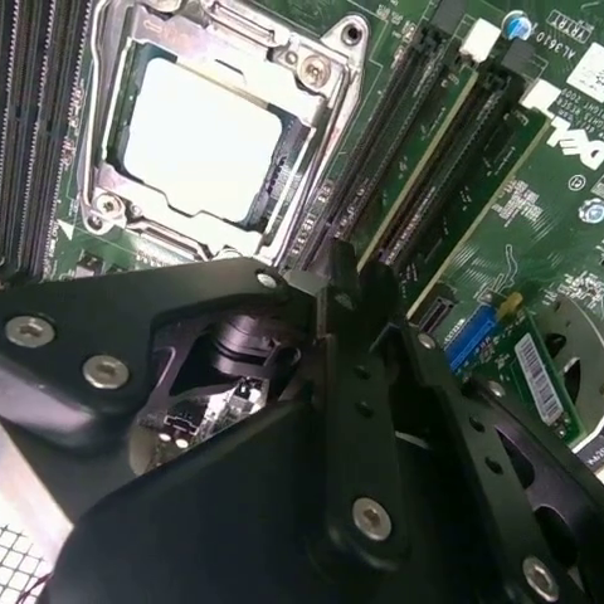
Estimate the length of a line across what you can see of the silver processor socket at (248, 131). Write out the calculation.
Real span: about 7.1 cm
Edge pixels: (107, 98), (333, 151)
Apparent span = sqrt((333 - 107)^2 + (151 - 98)^2) = 232 px
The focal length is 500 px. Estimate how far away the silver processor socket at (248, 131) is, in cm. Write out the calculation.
Depth = focal length * real span / apparent span = 500 * 7.1 / 232 = 15.3 cm
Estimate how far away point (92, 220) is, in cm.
18.2
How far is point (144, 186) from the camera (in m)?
0.16
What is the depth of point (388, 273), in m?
0.15
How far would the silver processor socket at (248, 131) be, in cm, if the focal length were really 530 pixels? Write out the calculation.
Depth = focal length * real span / apparent span = 530 * 7.1 / 232 = 16.2 cm
